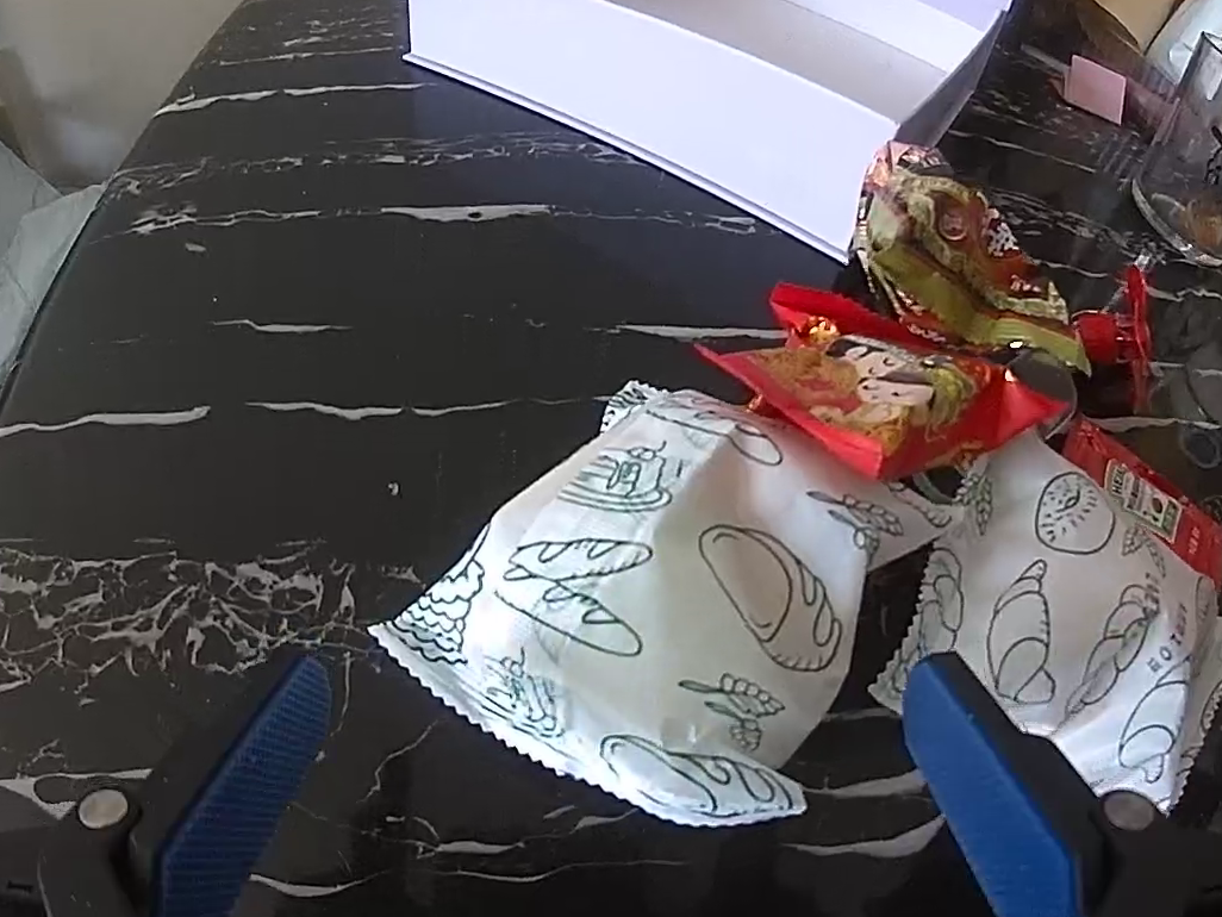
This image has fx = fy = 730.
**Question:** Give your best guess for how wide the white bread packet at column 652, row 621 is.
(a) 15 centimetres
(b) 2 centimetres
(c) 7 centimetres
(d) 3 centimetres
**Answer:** c

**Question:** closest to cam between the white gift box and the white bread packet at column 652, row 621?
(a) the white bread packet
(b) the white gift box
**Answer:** a

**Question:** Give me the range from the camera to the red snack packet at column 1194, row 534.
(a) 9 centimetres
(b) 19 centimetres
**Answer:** b

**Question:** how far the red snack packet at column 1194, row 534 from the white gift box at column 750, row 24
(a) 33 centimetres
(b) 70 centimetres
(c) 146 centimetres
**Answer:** a

